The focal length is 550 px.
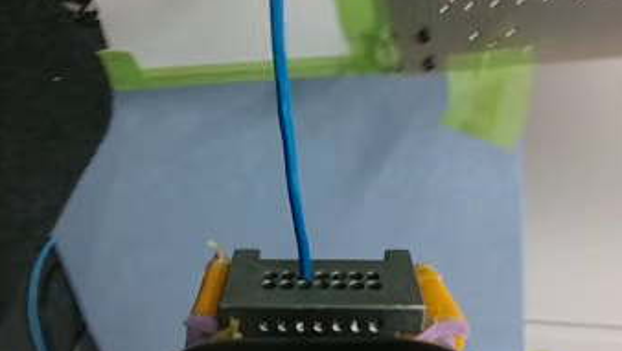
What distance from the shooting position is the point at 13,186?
496mm

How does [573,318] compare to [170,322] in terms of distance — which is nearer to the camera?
[573,318]

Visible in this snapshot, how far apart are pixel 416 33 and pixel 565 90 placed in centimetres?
25.9

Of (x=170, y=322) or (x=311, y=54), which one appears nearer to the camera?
(x=311, y=54)

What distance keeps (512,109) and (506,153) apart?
0.659 feet

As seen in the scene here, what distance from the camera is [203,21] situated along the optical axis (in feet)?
1.731

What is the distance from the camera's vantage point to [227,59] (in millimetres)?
561

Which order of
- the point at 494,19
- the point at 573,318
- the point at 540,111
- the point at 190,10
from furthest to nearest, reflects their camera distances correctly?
the point at 573,318
the point at 540,111
the point at 190,10
the point at 494,19

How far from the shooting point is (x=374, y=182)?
2.311 feet

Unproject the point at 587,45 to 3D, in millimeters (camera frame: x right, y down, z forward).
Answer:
(227, -107, 459)

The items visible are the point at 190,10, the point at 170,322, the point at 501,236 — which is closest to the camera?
the point at 190,10

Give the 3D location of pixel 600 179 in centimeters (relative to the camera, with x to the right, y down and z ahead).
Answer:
(36.7, 0.5, 70.2)

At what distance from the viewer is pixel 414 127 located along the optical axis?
2.199 ft

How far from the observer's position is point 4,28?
0.490 metres

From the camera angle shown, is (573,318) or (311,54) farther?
(573,318)

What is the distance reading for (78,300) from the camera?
2.710ft

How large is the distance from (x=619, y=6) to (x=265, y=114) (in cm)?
38.6

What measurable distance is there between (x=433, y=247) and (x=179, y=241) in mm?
348

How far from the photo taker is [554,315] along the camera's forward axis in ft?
2.525

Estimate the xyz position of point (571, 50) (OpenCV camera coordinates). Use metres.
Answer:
(0.216, -0.104, 0.466)

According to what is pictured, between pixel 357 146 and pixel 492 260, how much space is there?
240 mm

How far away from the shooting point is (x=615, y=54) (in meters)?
0.459

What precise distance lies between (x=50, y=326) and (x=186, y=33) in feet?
1.601
